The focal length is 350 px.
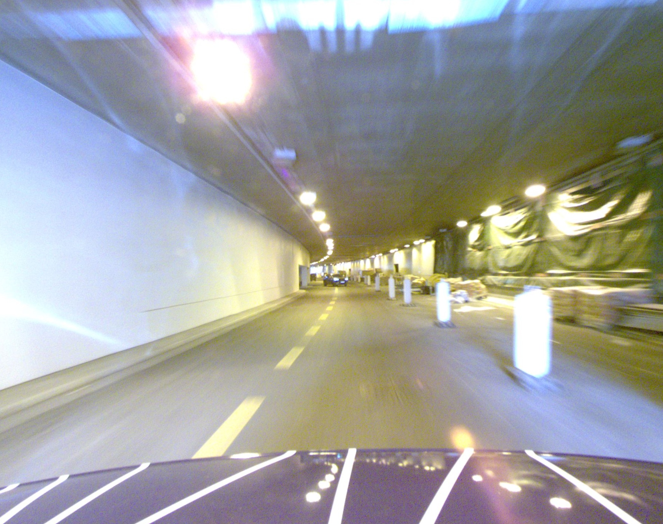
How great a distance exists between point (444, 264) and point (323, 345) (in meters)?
20.6

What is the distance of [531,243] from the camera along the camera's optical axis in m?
13.5

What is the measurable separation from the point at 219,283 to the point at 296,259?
1658 cm

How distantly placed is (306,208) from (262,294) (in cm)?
488

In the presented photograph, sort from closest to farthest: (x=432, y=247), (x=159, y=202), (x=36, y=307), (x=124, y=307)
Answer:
1. (x=36, y=307)
2. (x=124, y=307)
3. (x=159, y=202)
4. (x=432, y=247)

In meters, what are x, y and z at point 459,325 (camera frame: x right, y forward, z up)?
(3.83, 10.00, -1.88)

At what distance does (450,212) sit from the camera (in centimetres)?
1674

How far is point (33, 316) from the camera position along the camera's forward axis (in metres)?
5.23

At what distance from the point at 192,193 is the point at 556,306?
34.9ft

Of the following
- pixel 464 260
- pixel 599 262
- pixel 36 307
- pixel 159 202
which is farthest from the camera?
pixel 464 260

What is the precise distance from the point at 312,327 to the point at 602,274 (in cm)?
876

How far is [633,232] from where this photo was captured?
8.45 m

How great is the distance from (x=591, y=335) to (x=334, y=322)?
7.19 meters

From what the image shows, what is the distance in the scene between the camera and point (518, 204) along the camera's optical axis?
14.5 meters

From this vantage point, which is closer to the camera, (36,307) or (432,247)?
(36,307)

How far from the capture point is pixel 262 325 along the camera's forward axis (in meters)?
11.6

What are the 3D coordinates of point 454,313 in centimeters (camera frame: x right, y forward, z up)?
(461, 1251, -192)

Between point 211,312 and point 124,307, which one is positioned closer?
point 124,307

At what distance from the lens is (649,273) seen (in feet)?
25.6

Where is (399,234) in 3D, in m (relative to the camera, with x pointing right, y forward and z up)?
(5.37, 26.76, 2.09)

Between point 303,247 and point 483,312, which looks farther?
point 303,247

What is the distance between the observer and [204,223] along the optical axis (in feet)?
35.1

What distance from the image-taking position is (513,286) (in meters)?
15.0
